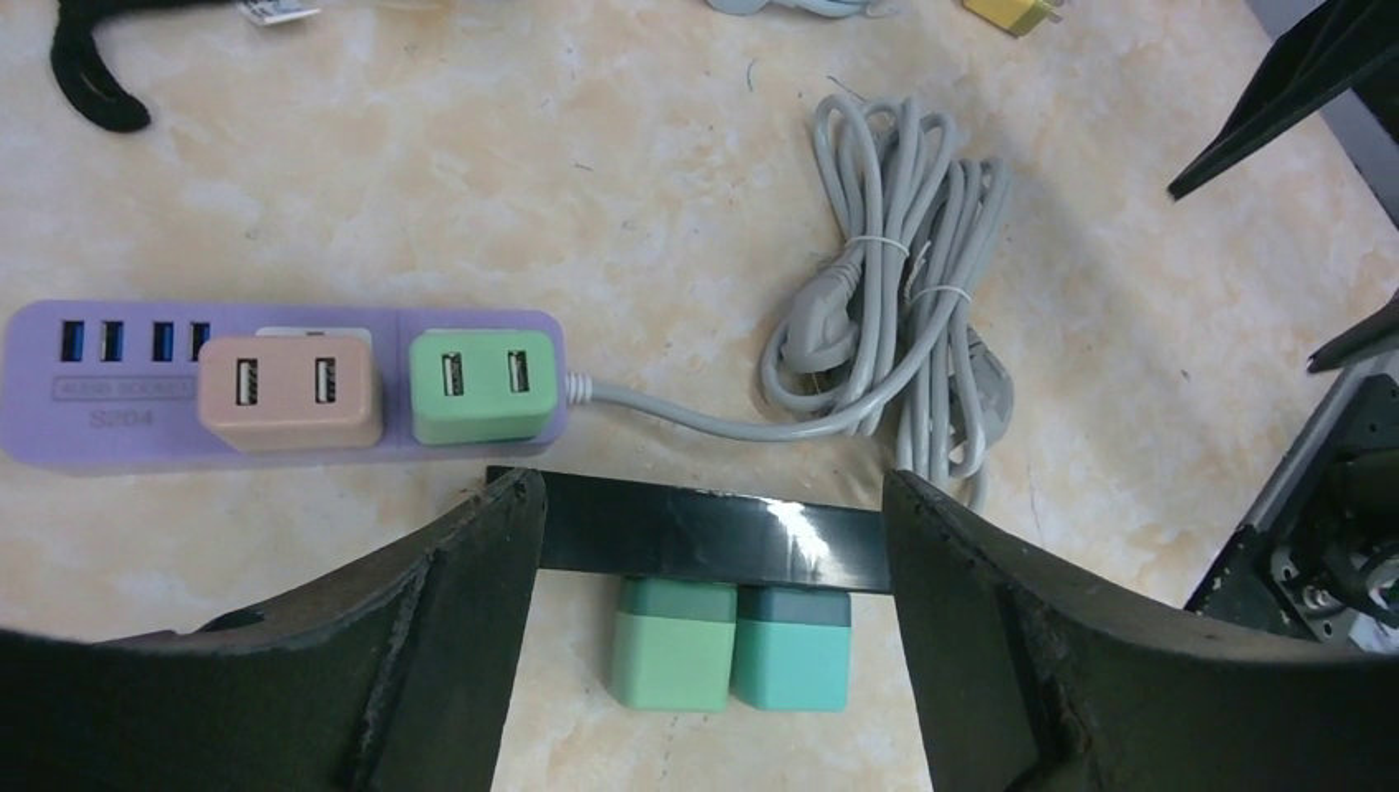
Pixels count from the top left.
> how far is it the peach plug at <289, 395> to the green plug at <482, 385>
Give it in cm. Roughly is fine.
About 5 cm
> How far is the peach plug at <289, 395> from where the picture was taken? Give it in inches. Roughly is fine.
About 7 in
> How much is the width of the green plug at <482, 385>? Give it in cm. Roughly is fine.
About 4 cm
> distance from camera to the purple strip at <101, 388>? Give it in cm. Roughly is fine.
About 21 cm
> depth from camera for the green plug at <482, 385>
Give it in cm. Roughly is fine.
About 20 cm
